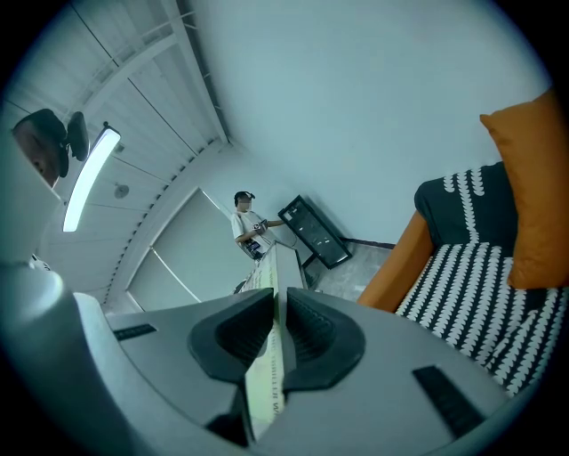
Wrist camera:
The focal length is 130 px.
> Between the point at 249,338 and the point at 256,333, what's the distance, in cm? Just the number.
0.6
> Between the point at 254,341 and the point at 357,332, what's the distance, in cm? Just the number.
6.5
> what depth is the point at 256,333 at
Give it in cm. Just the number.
7.4
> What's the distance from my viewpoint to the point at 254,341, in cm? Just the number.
7.3
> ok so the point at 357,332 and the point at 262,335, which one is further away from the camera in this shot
point at 262,335
